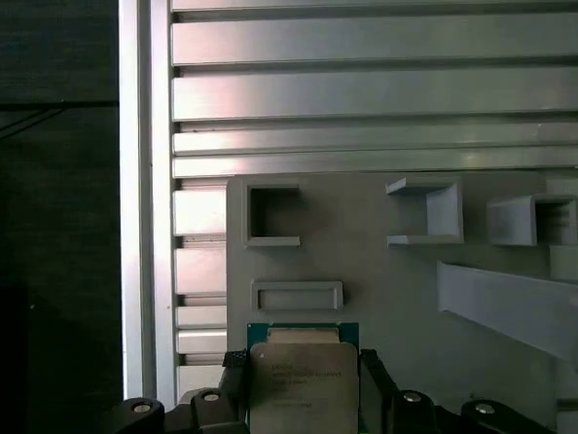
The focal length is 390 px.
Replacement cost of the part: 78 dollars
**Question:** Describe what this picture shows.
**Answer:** A black gripper holds a computer chip with a metal lid above a grey plate with raised holders, which lies on a slatted metal table.

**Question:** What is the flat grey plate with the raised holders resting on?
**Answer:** The grey plate is resting on a slatted metal surface.

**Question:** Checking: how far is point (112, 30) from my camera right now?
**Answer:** 112.7 cm

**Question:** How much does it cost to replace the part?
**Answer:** 78 dollars

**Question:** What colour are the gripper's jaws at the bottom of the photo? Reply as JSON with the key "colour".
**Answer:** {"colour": "black"}

